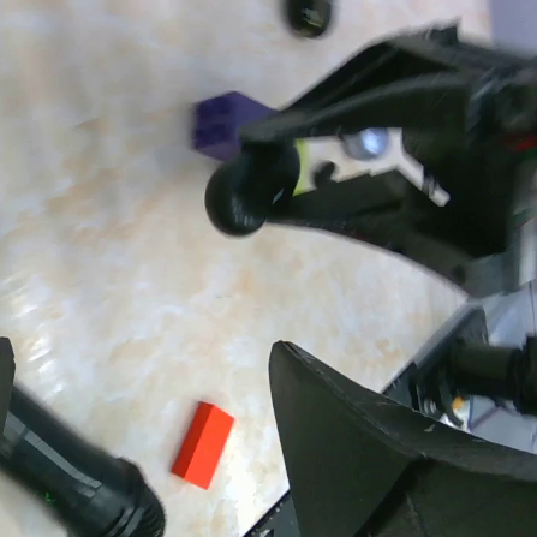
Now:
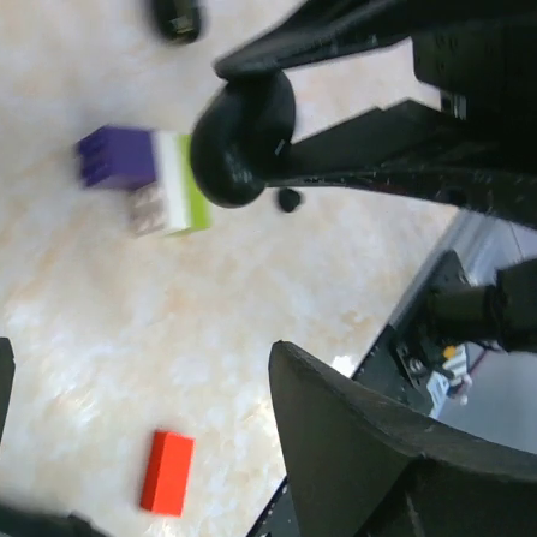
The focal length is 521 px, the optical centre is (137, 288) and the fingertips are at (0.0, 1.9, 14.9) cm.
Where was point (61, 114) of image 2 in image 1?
[190, 71]
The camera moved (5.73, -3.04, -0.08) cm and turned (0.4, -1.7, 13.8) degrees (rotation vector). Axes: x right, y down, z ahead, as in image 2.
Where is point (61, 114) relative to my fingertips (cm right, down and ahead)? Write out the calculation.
Same point in image 1: (190, 71)
Lens distortion: small
Corrected for the turn = (190, 71) rotated by (-0.4, 1.7, -13.8) degrees = (152, 67)
Shift in x = 152 − 61 = 91 px
Pixels from centre = 152 − 137 = 15 px
Depth = (focal length × move right − pixels from centre × move ahead) ÷ shift = (521 × 5.73 − 15 × (-0.08)) ÷ 91 = (2985.33 − (-1.2)) ÷ 91 = 2986.53 ÷ 91 = 32.8 cm
Right of the camera = (x − centre x) × depth ÷ focal length = (61 − 137) × 32.8 ÷ 521 = -4.8 cm
Down from the camera = (y − centre y) × depth ÷ focal length = (114 − 288) × 32.8 ÷ 521 = -11.0 cm
From the fingertips = (right, down, depth) − fingertips = (-4.8, -11.0, 32.8) − (0.0, 1.9, 14.9) = (-4.8, -12.9, 17.9) cm
Between the fingers? no
